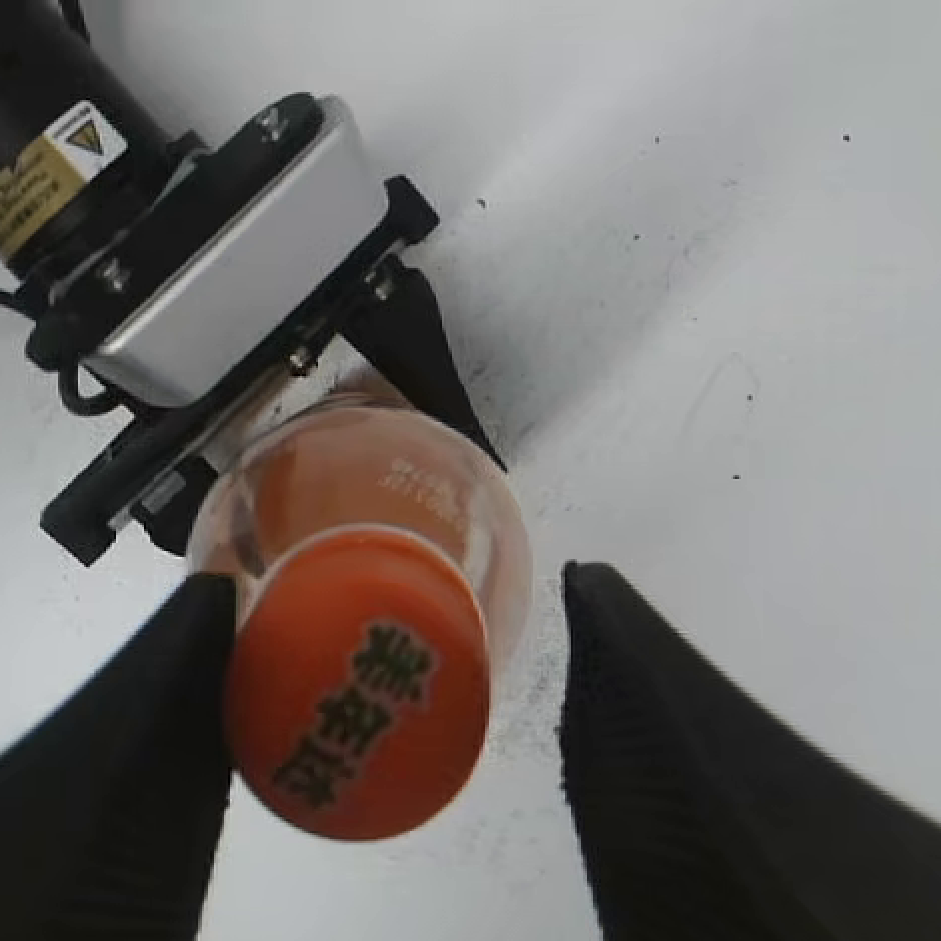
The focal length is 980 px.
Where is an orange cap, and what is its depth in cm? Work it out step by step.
Location: (358, 674)
Opposite edges: (356, 530), (356, 838)
Size in pixels = 838 - 530 = 308 px
Actual size ≈ 3.2 cm
Distance from the camera = focal length * actual size / size in pixels = 980 * 3.2 / 308 = 10.2 cm
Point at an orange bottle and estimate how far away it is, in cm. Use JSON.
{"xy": [366, 530], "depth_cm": 11.0}
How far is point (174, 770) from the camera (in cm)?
8.9
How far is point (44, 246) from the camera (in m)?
0.249
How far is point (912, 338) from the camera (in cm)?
34.5
